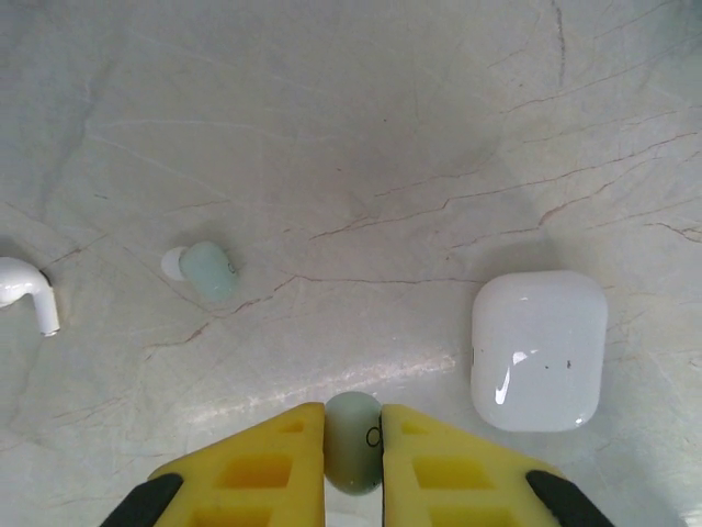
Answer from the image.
- Tell me the width of the shut white case in the real world.
- Best guess: 43 millimeters.
- For this photo, is the shut white case or the pale green earbud located at column 353, row 445 closer to the camera?
- I'd say the pale green earbud.
- What distance separates the white earbud located at column 26, row 290 from the camera?
- Maybe 156 millimeters.
